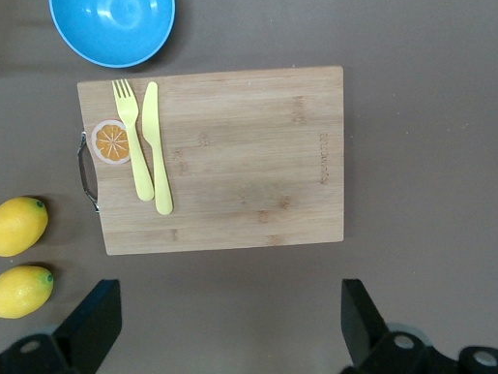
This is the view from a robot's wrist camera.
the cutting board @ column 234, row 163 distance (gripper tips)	12.8 inches
